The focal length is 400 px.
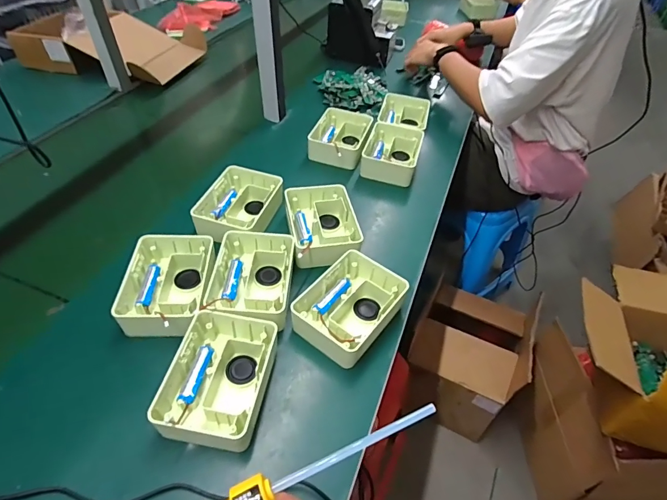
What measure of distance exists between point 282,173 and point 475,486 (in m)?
0.96

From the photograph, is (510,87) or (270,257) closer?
(270,257)

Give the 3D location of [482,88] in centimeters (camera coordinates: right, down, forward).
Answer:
(32.3, -35.0, 86.2)

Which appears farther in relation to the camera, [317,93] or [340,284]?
[317,93]

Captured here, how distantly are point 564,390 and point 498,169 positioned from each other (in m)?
0.57

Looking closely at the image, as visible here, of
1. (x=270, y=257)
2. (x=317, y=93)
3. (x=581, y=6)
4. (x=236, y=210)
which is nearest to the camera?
(x=270, y=257)

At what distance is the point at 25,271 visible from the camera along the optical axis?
585 millimetres

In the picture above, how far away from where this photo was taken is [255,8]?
770 mm

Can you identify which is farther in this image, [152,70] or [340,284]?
[152,70]

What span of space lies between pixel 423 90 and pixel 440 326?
0.65m

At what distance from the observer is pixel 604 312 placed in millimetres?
771

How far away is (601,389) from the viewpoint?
84.3cm

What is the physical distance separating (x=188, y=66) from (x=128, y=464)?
1.07 meters

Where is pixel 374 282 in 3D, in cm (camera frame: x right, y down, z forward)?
(6.0, 4.7, 58.0)

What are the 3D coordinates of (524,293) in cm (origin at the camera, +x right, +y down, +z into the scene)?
(69.9, 16.1, 146.1)

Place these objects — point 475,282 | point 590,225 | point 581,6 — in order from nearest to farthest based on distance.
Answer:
point 581,6, point 475,282, point 590,225

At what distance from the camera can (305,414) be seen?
0.48 metres

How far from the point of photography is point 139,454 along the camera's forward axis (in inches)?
16.68

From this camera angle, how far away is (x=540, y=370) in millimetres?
1089

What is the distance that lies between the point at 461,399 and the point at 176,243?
0.81 m

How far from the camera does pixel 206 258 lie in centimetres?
57.6

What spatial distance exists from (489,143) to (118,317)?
3.133ft

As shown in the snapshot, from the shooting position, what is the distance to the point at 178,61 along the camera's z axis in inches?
44.65
